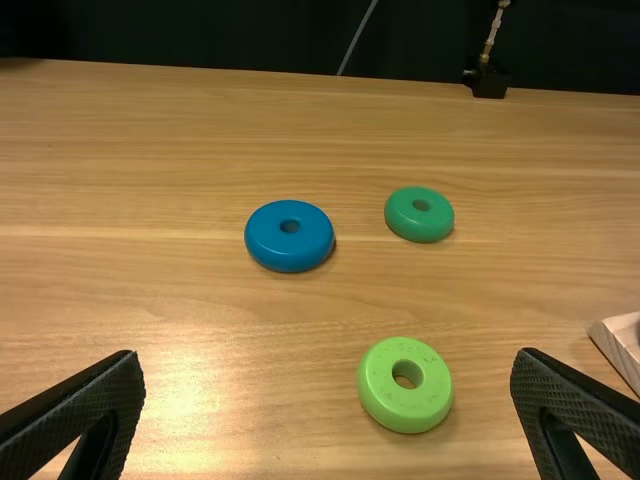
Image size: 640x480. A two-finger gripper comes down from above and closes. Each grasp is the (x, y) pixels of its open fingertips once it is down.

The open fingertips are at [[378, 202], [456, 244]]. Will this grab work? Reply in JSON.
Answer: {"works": true}

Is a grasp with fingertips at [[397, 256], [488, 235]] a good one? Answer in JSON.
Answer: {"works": false, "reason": "slips"}

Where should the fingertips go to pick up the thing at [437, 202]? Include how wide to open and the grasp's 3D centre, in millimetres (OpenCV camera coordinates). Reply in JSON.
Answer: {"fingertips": [[372, 206], [464, 233]], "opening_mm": 79, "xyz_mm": [80, -16, 333]}

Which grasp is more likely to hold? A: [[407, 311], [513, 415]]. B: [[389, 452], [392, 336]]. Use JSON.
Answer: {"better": "B", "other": "misses"}

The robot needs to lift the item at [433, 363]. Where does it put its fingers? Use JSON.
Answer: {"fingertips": [[343, 358], [464, 425]]}

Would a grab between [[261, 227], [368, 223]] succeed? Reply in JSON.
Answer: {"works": false, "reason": "finger_hits_object"}

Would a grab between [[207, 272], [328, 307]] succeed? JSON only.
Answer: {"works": false, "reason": "misses"}

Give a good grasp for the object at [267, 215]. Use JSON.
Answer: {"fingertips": [[231, 240], [345, 243]]}

